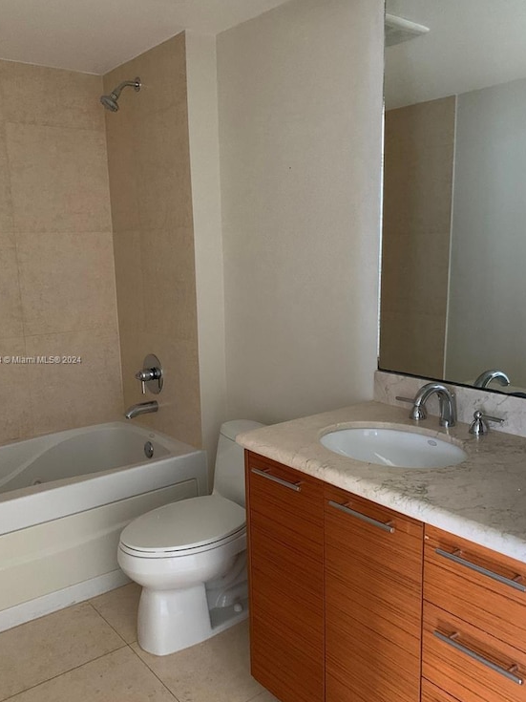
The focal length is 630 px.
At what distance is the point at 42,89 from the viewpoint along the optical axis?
3.13 m

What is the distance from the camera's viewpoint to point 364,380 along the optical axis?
224cm

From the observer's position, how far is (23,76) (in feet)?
10.1

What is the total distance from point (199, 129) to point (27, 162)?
0.97 m

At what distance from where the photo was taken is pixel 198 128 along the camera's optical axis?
276 cm

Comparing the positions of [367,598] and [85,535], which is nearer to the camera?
[367,598]

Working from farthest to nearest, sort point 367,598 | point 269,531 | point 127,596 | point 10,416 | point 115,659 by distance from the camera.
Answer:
1. point 10,416
2. point 127,596
3. point 115,659
4. point 269,531
5. point 367,598

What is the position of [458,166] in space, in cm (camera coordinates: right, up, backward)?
(59, 55, -189)

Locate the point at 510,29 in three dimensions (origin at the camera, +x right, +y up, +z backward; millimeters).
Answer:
(670, 872, -1718)

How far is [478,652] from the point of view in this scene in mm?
1254

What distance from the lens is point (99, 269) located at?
3.42 meters

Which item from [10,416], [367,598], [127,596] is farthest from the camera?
[10,416]

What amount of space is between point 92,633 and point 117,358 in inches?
61.1

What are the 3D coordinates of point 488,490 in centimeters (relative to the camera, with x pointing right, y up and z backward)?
(50, -31, -138)

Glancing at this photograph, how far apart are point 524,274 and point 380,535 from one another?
824 mm

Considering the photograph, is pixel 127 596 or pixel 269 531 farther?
pixel 127 596

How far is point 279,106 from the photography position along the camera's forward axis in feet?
8.08

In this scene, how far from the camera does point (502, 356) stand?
180 centimetres

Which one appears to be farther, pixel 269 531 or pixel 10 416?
pixel 10 416

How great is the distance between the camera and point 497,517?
1233mm

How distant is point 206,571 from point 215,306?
1.22 meters

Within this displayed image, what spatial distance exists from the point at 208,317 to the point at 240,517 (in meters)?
0.97

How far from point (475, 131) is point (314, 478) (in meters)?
1.10
